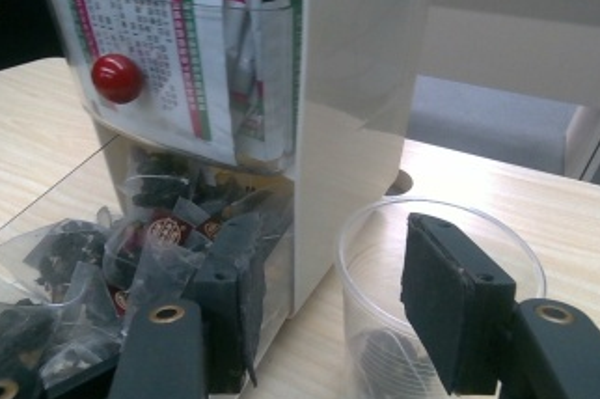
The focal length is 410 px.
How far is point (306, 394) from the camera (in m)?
0.196
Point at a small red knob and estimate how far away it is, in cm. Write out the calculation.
Pixel: (118, 81)
Opposite edges: (101, 94), (133, 62)
Size in pixels = sqrt((133 - 101)^2 + (94 - 62)^2) = 45 px
Real size: about 1.6 cm
Distance = focal length * real size / size in pixels = 410 * 1.6 / 45 = 14.6 cm
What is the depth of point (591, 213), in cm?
31.3
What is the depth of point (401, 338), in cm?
12.8
